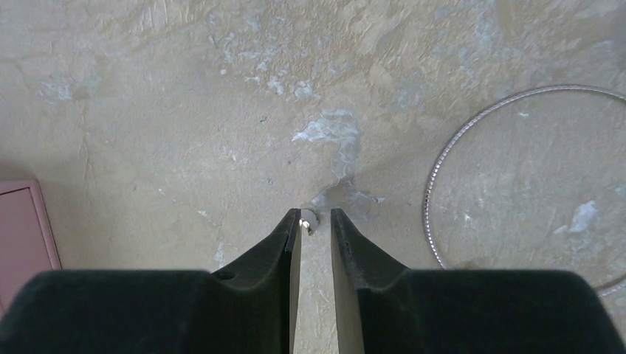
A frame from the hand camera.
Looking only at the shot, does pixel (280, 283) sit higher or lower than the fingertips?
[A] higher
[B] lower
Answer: [B] lower
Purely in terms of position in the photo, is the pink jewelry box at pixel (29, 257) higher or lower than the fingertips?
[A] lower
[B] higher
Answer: [A] lower
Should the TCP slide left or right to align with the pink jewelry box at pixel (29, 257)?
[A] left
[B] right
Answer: [A] left
